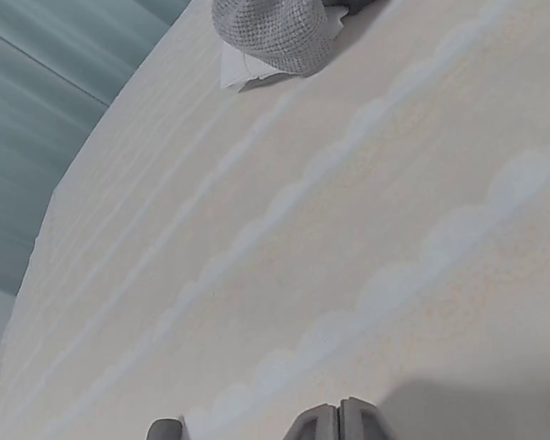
The spot at pixel 409,326 has a depth from the camera of 108 mm.
Measured from the camera, the spot at pixel 93,174 is 719 mm away.
The range offset of the spot at pixel 420,241 beyond the spot at pixel 476,391 is 33 mm.
The spot at pixel 97,219 is at a depth of 497 mm.
In camera coordinates, the spot at pixel 59,83 has a depth of 1373 mm.
The spot at pixel 396,86 appears at a camera distance of 159 mm.
